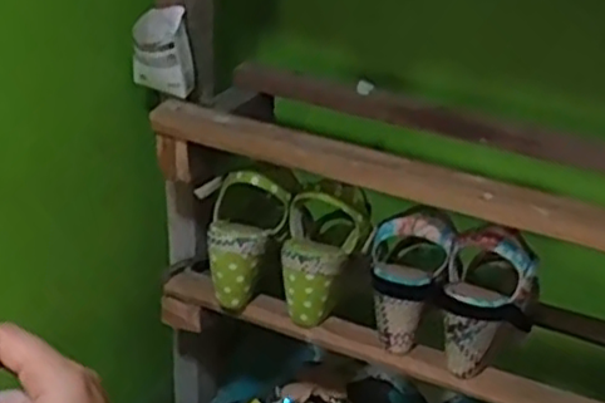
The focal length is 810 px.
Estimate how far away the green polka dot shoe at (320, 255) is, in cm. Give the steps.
Edges: (359, 187), (293, 322)
Actual size across the line of sight ≈ 15.1 cm
Apparent size = √((359 − 293)² + (322 − 187)²) = 150 px
Depth = focal length × actual size / apparent size = 810 × 15.1 / 150 = 81.5 cm
